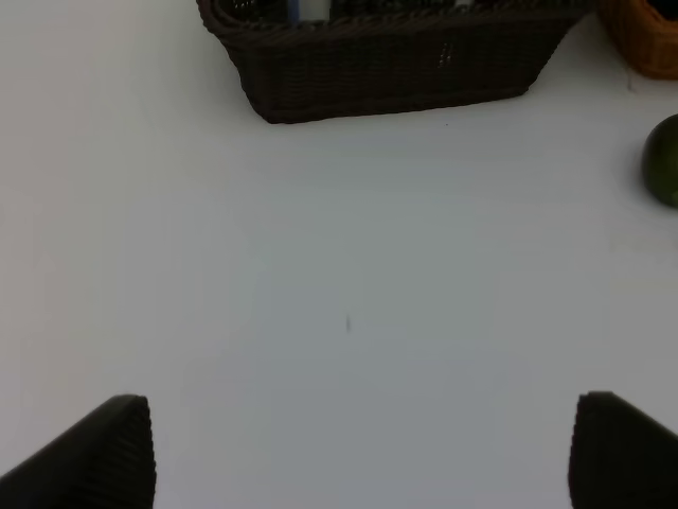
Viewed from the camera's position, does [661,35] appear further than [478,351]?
Yes

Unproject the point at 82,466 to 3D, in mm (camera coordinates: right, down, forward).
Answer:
(-39, 30, 95)

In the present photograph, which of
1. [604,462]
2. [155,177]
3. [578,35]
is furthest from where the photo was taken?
[578,35]

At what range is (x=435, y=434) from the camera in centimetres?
38.4

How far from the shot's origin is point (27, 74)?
551 mm

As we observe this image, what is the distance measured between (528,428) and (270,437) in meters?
0.154

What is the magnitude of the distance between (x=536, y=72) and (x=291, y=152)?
21.2 cm

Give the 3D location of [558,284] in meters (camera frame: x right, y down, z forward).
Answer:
(0.149, 0.018, 0.449)

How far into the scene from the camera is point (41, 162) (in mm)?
495

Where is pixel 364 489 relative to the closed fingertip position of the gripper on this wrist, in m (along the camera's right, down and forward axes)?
(0.008, 0.099, 0.240)

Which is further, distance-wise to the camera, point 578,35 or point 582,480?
point 578,35

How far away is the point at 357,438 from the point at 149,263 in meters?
0.188

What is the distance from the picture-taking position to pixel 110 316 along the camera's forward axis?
1.381 ft

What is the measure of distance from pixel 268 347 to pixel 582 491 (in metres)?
0.311

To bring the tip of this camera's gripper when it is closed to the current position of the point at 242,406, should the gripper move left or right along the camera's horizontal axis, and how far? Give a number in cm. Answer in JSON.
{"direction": "left", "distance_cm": 6.5}

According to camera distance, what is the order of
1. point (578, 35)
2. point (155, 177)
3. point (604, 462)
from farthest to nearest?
point (578, 35)
point (155, 177)
point (604, 462)

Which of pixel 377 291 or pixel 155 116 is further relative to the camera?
pixel 155 116

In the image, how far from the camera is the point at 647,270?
0.460 metres

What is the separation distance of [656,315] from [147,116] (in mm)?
413

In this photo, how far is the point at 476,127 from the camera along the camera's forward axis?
0.538m

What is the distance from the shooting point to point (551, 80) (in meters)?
0.577

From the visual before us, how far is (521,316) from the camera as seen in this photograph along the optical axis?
0.433 metres

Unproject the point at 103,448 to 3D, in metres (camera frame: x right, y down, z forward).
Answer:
(-0.038, 0.030, 0.101)

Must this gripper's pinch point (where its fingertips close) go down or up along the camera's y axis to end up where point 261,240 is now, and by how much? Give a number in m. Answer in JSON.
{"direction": "up", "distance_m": 0.044}

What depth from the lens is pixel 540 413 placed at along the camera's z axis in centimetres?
39.4

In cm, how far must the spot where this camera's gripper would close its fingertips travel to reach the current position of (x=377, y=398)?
27.8

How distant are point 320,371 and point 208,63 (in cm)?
31.3
